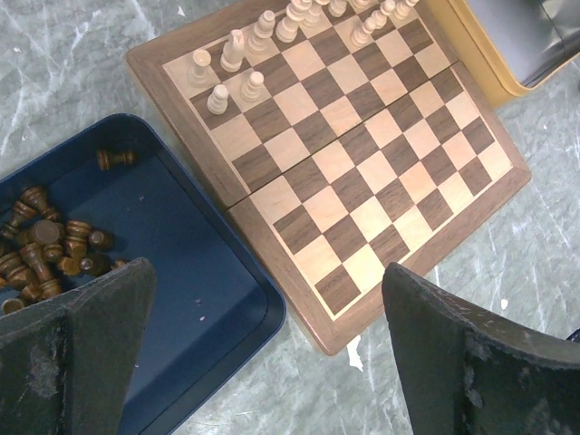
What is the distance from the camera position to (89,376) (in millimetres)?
98

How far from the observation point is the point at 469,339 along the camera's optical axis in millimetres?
80

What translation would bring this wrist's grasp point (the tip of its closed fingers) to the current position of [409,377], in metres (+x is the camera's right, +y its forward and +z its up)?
(0.045, -0.032, -0.029)

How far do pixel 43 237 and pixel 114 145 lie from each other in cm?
8.3

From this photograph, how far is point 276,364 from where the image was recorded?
321 mm

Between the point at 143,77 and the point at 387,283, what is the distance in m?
0.251

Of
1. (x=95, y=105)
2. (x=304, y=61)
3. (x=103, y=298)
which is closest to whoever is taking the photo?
(x=103, y=298)

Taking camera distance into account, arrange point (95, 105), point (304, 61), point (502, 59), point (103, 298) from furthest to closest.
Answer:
1. point (502, 59)
2. point (304, 61)
3. point (95, 105)
4. point (103, 298)

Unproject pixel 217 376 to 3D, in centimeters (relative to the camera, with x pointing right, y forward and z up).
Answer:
(-5.1, 27.5, -11.3)

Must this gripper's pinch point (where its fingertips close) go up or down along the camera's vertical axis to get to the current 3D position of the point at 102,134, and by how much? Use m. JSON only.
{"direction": "up", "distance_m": 0.076}

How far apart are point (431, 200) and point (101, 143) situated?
0.926 ft

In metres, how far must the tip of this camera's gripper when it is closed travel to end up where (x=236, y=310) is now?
0.177

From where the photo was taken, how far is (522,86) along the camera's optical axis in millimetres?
373

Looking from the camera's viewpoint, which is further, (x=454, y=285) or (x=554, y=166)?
(x=554, y=166)

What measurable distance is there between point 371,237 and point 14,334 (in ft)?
0.954

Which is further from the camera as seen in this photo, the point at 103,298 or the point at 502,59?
the point at 502,59

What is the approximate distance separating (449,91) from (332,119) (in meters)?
0.137

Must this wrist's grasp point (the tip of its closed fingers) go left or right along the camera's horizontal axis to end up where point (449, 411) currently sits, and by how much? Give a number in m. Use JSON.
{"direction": "right", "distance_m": 0.045}

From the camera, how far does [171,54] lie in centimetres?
30.6

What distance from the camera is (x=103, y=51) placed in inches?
12.38

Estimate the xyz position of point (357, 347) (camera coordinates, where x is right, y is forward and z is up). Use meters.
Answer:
(0.060, 0.346, -0.115)

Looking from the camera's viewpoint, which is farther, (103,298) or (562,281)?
(562,281)

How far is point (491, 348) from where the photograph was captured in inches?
2.82

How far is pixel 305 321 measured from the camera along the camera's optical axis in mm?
310

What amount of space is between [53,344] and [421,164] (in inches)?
13.41

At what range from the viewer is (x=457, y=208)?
14.65 inches

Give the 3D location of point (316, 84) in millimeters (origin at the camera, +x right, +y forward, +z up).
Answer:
(23, 343, 116)
